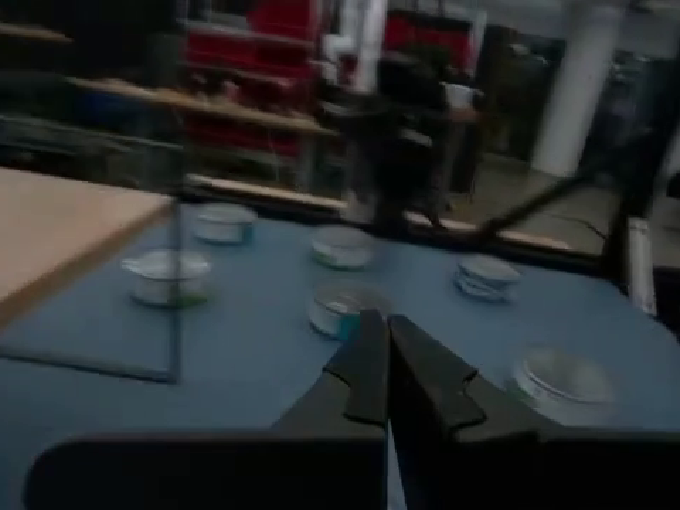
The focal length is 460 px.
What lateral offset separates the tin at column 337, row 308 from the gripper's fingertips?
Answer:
For the fingers to line up with the tin at column 337, row 308, the hand should shift 24 mm left.
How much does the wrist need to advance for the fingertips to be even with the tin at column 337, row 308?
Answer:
The along-axis distance from the fingertips to the tin at column 337, row 308 works out to 300 mm.
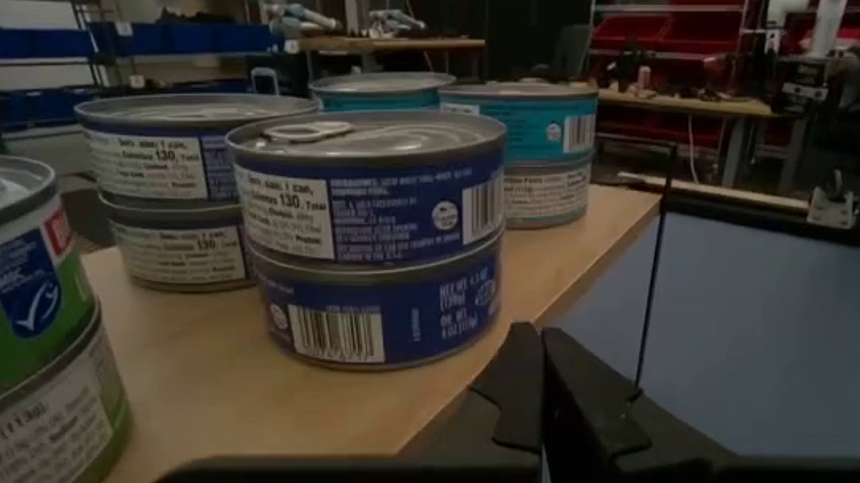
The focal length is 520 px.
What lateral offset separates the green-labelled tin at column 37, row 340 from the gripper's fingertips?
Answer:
For the fingers to line up with the green-labelled tin at column 37, row 340, the hand should shift 94 mm left.
